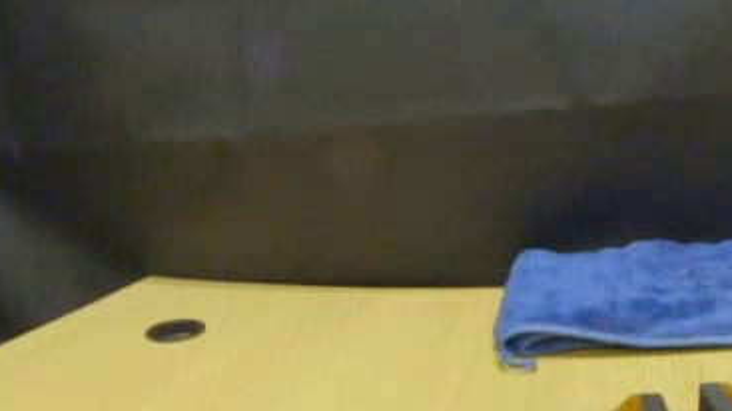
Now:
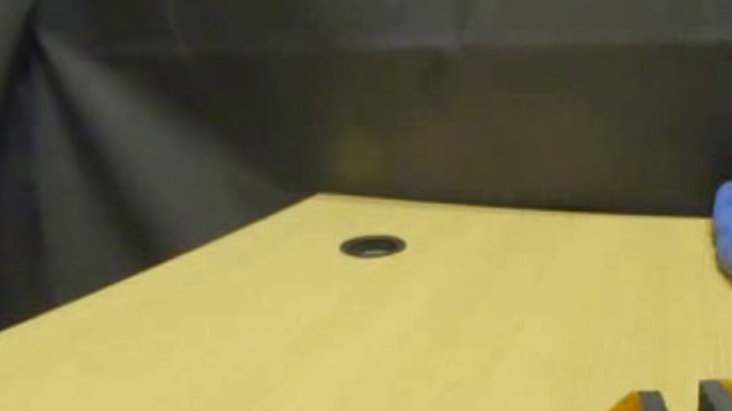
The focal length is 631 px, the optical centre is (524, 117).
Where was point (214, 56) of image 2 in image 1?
[38, 149]
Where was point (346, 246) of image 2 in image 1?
[151, 331]
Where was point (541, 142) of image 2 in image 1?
[331, 221]
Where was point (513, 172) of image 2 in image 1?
[311, 251]
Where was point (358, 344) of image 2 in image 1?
out of view
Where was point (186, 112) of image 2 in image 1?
[22, 203]
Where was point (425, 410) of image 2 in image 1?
out of view
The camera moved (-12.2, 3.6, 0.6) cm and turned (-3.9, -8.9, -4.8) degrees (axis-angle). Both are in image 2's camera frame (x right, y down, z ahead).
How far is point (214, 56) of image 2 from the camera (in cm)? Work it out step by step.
Same point in image 1: (38, 149)
Lens distortion: too large to triangulate
Depth ≈ 66.9 cm
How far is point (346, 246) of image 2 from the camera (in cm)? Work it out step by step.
Same point in image 1: (151, 331)
Lens distortion: too large to triangulate
Depth ≈ 54.0 cm
